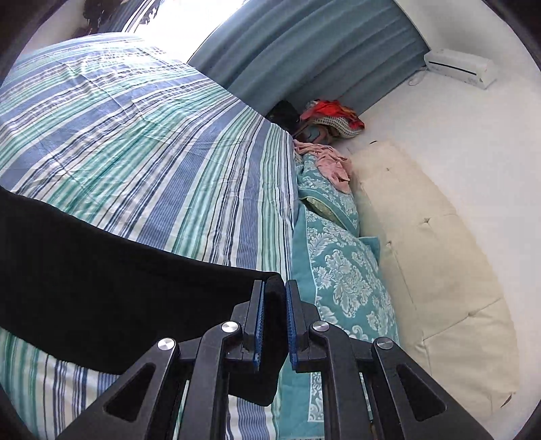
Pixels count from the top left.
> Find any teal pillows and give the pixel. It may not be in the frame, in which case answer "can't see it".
(342, 271)
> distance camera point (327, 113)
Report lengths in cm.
The camera is 156.9 cm from point (327, 113).
